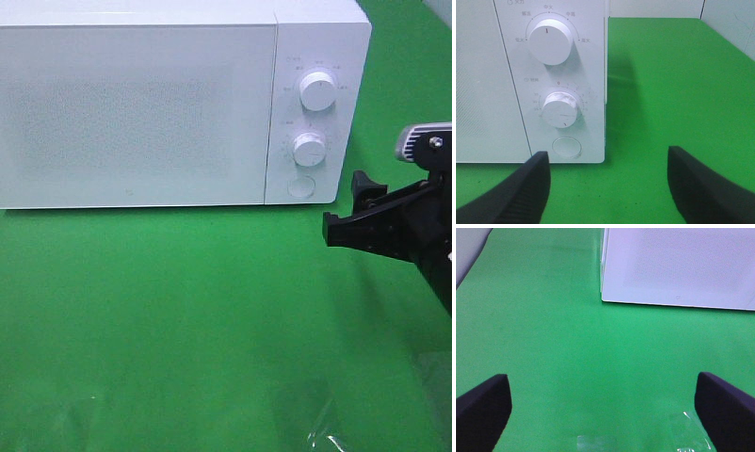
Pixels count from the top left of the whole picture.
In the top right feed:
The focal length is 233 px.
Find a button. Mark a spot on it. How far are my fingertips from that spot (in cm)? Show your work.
Where the fingertips would meet: pixel (606, 164), depth ≈ 12.0 cm
Button: pixel (567, 147), depth ≈ 28.7 cm
Ahead = object depth - fingertip depth = 28.7 - 12.0 = 16.7 cm
Right of the fingertips ≈ -4.8 cm
Down from the fingertips ≈ 2.3 cm
Total distance = √(ahead² + right² + down²) = √(16.7² + (-4.8)² + 2.3²) = 17.5 cm
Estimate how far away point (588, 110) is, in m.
0.258
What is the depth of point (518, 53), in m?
0.223
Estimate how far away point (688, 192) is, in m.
0.097
